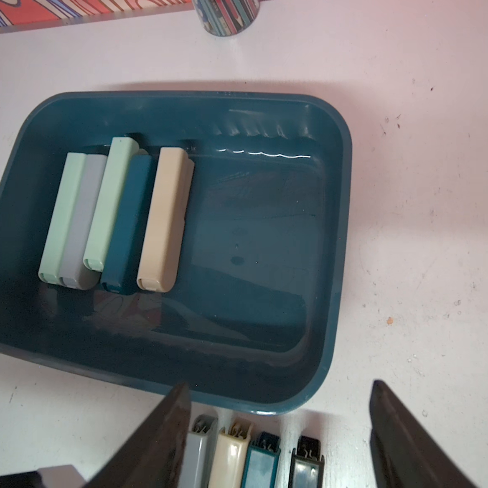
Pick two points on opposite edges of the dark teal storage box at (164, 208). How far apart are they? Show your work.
Real size ≈ 25.0 cm
Endpoints: (140, 388), (180, 92)
Size in the image = √((180 − 140)² + (388 − 92)²) = 299 px
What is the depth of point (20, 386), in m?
0.313
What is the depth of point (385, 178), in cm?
29.7
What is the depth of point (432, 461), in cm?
6.2
